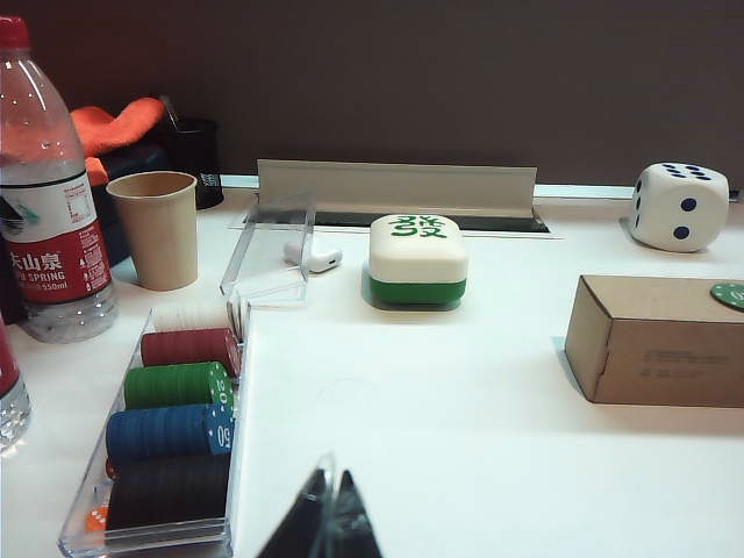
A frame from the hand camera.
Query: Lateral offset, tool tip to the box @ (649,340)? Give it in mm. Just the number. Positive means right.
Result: +179
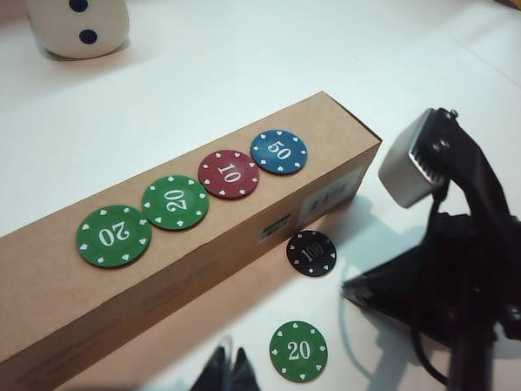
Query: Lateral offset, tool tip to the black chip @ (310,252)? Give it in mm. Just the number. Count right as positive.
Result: +41
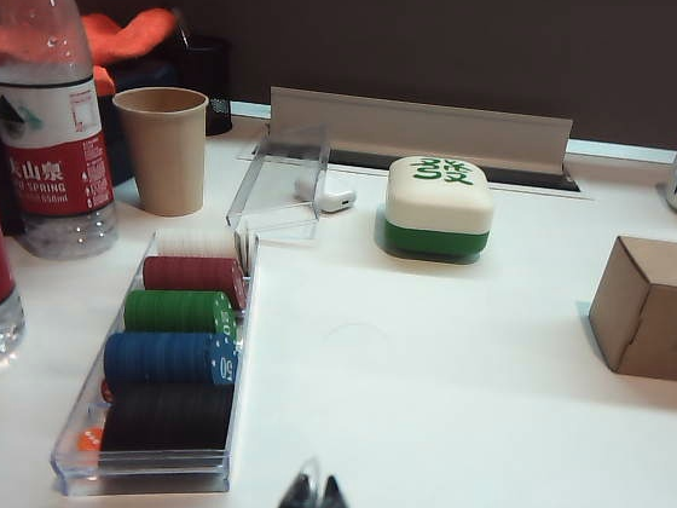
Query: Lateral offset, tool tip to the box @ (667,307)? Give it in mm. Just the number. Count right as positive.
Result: +185
